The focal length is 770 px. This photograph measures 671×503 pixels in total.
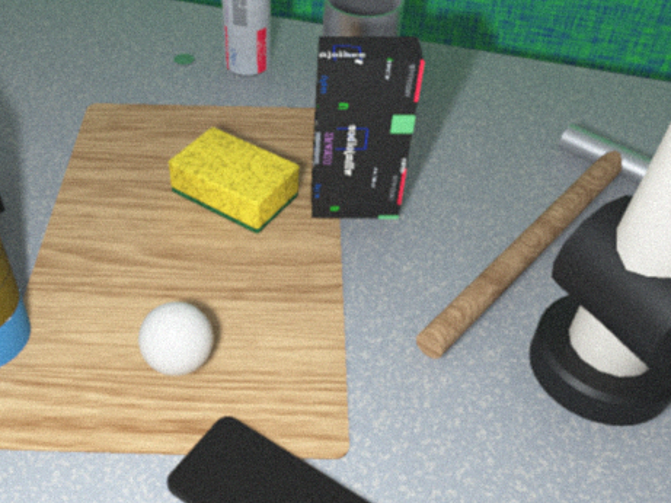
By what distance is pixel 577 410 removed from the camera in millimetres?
587

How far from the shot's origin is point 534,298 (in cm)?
67.7

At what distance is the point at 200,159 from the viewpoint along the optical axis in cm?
72.0

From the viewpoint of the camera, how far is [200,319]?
57.0 cm

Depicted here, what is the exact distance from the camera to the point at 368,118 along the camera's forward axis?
0.65 m

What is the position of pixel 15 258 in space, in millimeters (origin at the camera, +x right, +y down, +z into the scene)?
(-287, 6, 671)

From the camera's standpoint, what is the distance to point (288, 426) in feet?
1.86

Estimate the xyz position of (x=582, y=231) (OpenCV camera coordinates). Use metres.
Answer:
(0.168, -0.013, 0.546)

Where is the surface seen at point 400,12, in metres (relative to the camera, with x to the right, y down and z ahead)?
(0.069, -0.256, 0.847)

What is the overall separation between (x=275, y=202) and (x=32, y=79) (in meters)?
0.37

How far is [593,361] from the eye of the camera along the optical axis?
58.2 centimetres

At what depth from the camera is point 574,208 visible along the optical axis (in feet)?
2.39

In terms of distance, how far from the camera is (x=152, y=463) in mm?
539
